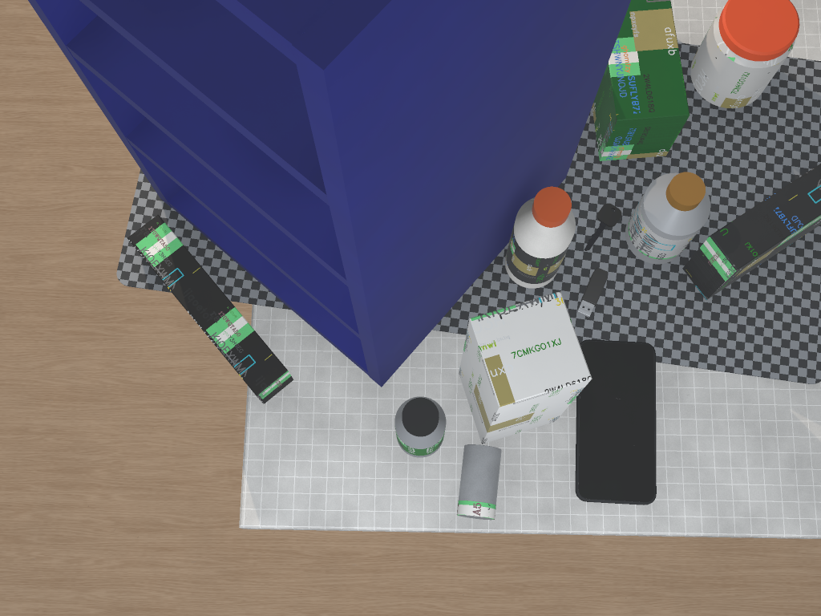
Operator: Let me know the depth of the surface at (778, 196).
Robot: About 34.5 inches from the camera.
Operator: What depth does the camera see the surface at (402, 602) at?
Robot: It's about 69.7 inches away.
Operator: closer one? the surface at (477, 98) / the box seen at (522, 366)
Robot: Pretty sure it's the surface at (477, 98).
